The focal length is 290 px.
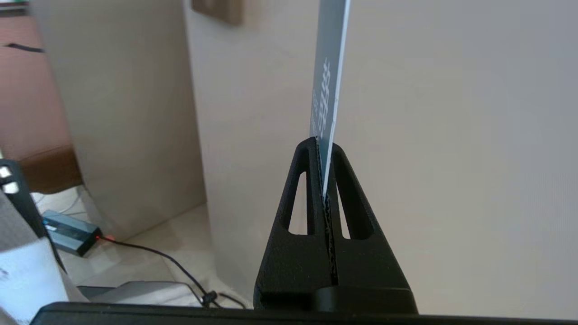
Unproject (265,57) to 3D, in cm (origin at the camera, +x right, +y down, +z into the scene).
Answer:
(-3.1, -14.0, 38.2)

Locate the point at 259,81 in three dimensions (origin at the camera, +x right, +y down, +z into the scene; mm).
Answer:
(-42, -115, 411)

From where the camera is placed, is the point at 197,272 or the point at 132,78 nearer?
the point at 132,78

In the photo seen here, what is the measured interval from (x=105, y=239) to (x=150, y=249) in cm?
15.9

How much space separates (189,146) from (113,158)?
0.239 m

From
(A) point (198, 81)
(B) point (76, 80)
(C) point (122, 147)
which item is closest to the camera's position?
(A) point (198, 81)

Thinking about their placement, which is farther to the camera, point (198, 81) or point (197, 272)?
point (197, 272)

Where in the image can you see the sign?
(329, 90)

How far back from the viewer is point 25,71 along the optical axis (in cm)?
88.7

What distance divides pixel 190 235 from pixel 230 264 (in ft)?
0.965

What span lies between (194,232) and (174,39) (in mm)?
658

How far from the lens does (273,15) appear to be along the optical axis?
344 millimetres

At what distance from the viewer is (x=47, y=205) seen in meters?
1.052

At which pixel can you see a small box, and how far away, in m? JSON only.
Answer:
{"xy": [72, 233], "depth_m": 0.958}

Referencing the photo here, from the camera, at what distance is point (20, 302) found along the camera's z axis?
223 millimetres

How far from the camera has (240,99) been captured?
454mm

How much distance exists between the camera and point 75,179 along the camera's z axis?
79.0 cm

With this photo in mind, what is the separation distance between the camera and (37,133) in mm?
731

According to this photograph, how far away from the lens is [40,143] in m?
0.715
